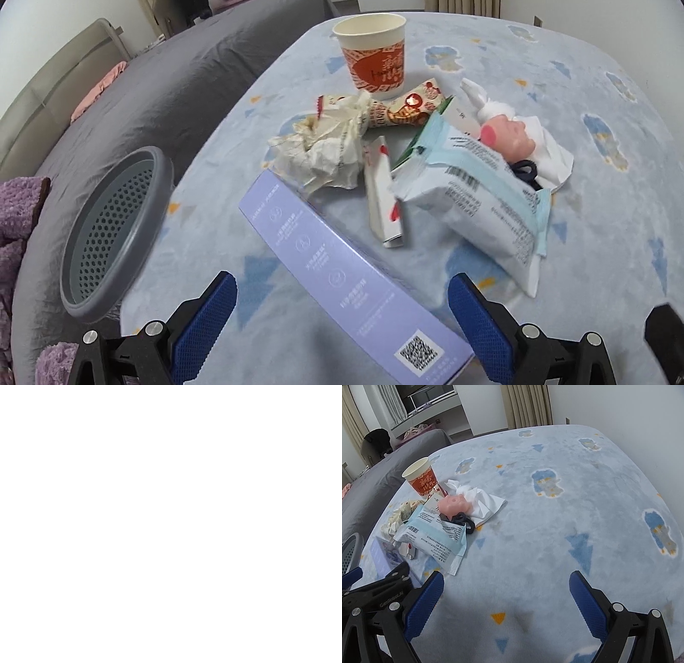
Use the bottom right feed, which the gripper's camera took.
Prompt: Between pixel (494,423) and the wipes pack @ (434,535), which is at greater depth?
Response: The farther one is pixel (494,423).

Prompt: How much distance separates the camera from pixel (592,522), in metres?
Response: The camera is 0.197 metres from pixel (592,522).

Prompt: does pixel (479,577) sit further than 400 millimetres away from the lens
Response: no

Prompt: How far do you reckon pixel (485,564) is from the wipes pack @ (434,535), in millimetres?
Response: Just about 80 millimetres.

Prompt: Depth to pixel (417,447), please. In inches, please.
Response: Approximately 31.7 inches.

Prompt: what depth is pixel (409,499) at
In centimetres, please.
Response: Somewhere near 34.9 centimetres.

